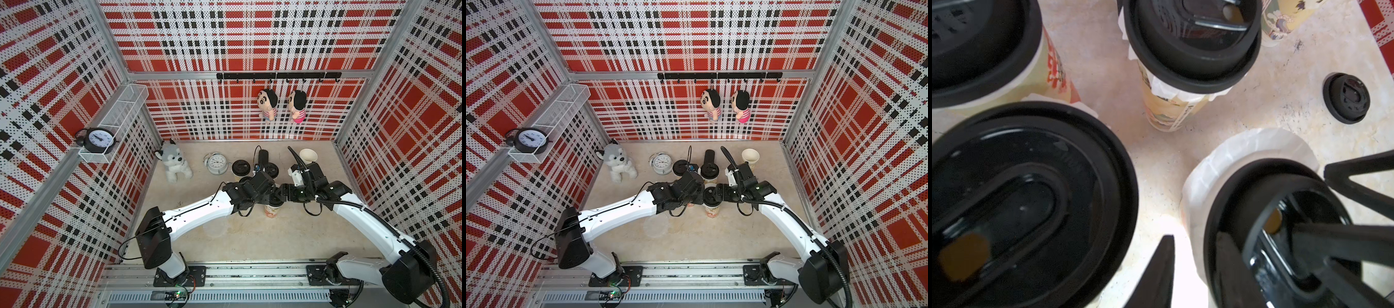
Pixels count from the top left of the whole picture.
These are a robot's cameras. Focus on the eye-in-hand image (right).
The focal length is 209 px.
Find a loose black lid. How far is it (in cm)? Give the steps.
Position in the image: (1346, 97)
Endpoints: (1337, 73), (1356, 122)
Size in the image = sqrt((1356 - 1337)^2 + (122 - 73)^2) = 53 px
Actual size: about 9.0 cm
Depth = focal length * actual size / size in the image = 209 * 9.0 / 53 = 35.5 cm
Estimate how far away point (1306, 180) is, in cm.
10.4
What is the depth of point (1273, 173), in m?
0.111
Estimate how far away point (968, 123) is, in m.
0.085
